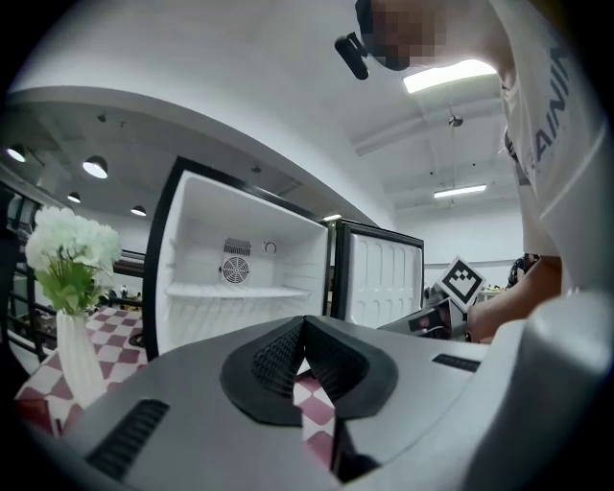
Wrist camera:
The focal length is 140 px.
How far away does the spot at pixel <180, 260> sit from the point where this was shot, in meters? 0.320 m
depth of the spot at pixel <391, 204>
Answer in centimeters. 385.3 cm
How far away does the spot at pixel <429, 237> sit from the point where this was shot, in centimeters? 327.8 cm
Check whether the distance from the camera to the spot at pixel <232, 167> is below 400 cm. yes
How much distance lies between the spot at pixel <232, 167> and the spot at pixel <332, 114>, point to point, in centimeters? 210.9 cm
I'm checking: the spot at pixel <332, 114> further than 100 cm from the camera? yes
